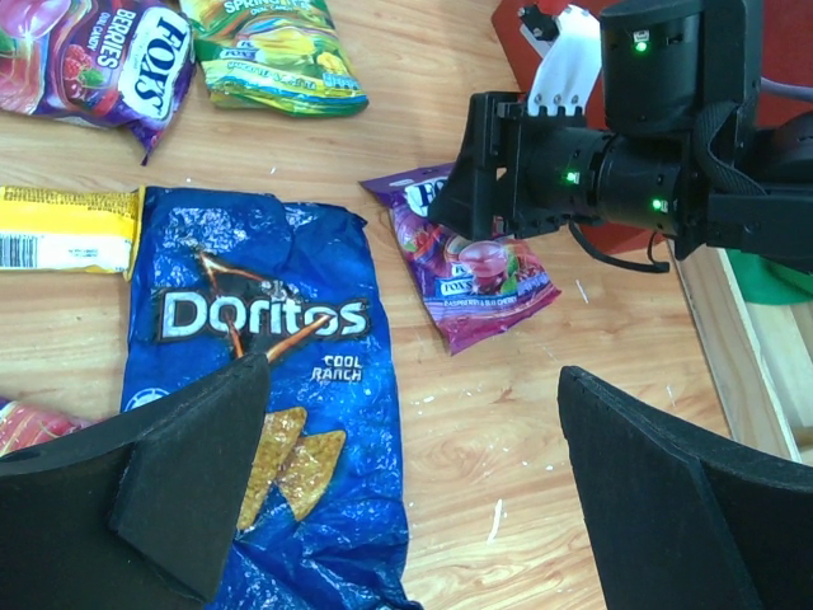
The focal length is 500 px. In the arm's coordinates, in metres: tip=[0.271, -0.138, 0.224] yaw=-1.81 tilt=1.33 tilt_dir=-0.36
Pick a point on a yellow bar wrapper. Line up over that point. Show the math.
Yellow bar wrapper: at (52, 229)
Where the gripper would land: (282, 450)
Gap right in the image ~ -0.150 m
Gap up in the image ~ 0.114 m
Image right, in the arm's axes = (cos(yaw), sin(yaw)) = (cos(-1.81), sin(-1.81)) = (-0.237, -0.972)
Image up, in the arm's axes = (-sin(yaw), cos(yaw)) = (0.972, -0.237)
Move = gap right * image right + gap up * image up = -0.150 * (-0.237, -0.972) + 0.114 * (0.972, -0.237) = (0.146, 0.119) m
New position = tip + move = (0.271, -0.138) + (0.146, 0.119) = (0.417, -0.019) m
Length of the move = sqrt(0.146**2 + 0.119**2) = 0.188 m
Already lined up (within 0.02 m)? 0.188 >= 0.02, so no
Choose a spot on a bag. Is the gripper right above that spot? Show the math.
Bag: at (241, 273)
Where the gripper would land: (282, 450)
Gap right in the image ~ -0.040 m
Gap up in the image ~ 0.114 m
Image right, in the arm's axes = (cos(yaw), sin(yaw)) = (cos(-1.81), sin(-1.81)) = (-0.237, -0.972)
Image up, in the arm's axes = (-sin(yaw), cos(yaw)) = (0.972, -0.237)
Move = gap right * image right + gap up * image up = -0.040 * (-0.237, -0.972) + 0.114 * (0.972, -0.237) = (0.120, 0.012) m
New position = tip + move = (0.271, -0.138) + (0.120, 0.012) = (0.391, -0.126) m
Length of the move = sqrt(0.120**2 + 0.012**2) = 0.121 m
Lined up (within 0.02 m)? 0.121 >= 0.02, so no
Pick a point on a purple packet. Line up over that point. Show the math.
Purple packet: at (480, 286)
Where the gripper would land: (282, 450)
Gap right in the image ~ 0.149 m
Gap up in the image ~ 0.150 m
Image right, in the arm's axes = (cos(yaw), sin(yaw)) = (cos(-1.81), sin(-1.81)) = (-0.237, -0.972)
Image up, in the arm's axes = (-sin(yaw), cos(yaw)) = (0.972, -0.237)
Move = gap right * image right + gap up * image up = 0.149 * (-0.237, -0.972) + 0.150 * (0.972, -0.237) = (0.110, -0.180) m
New position = tip + move = (0.271, -0.138) + (0.110, -0.180) = (0.381, -0.318) m
Length of the move = sqrt(0.110**2 + (-0.180)**2) = 0.211 m
Already lined up (within 0.02 m)? 0.211 >= 0.02, so no
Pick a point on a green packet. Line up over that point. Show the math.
Green packet: at (269, 54)
Where the gripper would land: (282, 450)
Gap right in the image ~ -0.054 m
Gap up in the image ~ 0.297 m
Image right, in the arm's axes = (cos(yaw), sin(yaw)) = (cos(-1.81), sin(-1.81)) = (-0.237, -0.972)
Image up, in the arm's axes = (-sin(yaw), cos(yaw)) = (0.972, -0.237)
Move = gap right * image right + gap up * image up = -0.054 * (-0.237, -0.972) + 0.297 * (0.972, -0.237) = (0.301, -0.018) m
New position = tip + move = (0.271, -0.138) + (0.301, -0.018) = (0.572, -0.156) m
Length of the move = sqrt(0.301**2 + (-0.018)**2) = 0.302 m
Already lined up (within 0.02 m)? 0.302 >= 0.02, so no
